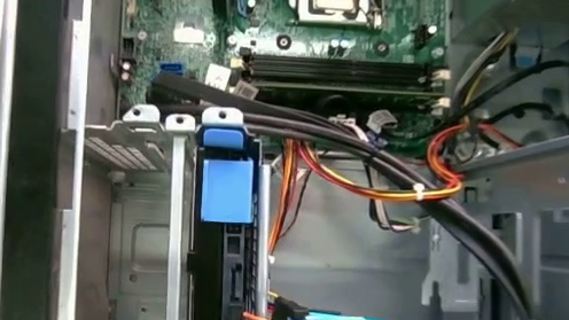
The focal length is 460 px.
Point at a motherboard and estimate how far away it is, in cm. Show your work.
Location: (321, 20)
Opposite edges: (123, 21), (446, 21)
Size in pixels = 446 − 123 = 323 px
True size ≈ 24.6 cm
Distance from the camera = focal length × true size / size in pixels = 460 × 24.6 / 323 = 35.0 cm
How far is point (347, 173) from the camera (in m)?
0.350
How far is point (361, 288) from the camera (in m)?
0.348
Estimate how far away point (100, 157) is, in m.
0.273
